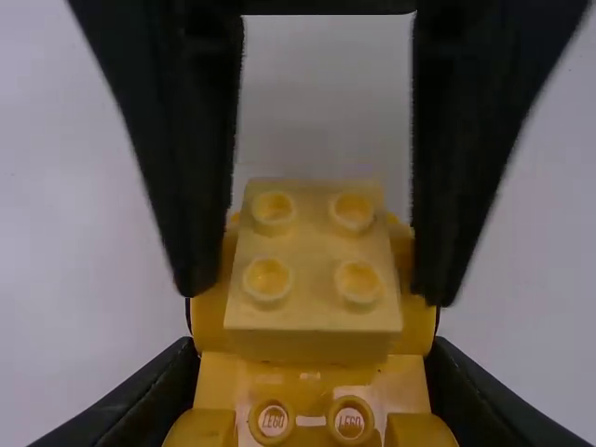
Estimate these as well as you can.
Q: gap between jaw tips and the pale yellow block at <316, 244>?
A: About 3.7 centimeters straight-line.
